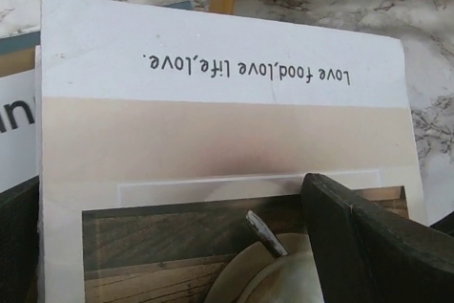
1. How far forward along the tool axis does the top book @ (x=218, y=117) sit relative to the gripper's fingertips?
15 mm
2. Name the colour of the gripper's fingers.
Black or dark grey
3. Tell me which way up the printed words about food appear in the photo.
The printed words appear upside down.
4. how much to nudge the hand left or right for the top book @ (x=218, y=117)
15 mm right
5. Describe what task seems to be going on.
The gripper seems to be reaching for or handling a book or booklet.
